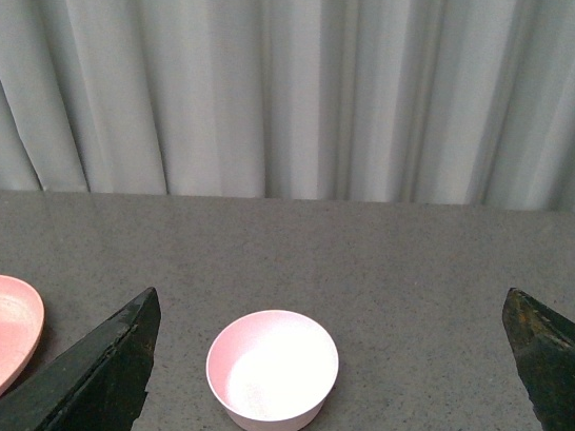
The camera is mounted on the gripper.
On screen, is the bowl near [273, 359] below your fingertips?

yes

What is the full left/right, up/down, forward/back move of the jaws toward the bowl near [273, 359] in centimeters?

2.5 centimeters to the left, then 28.9 centimeters down, then 22.1 centimeters forward

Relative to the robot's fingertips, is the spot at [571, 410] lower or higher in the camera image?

lower

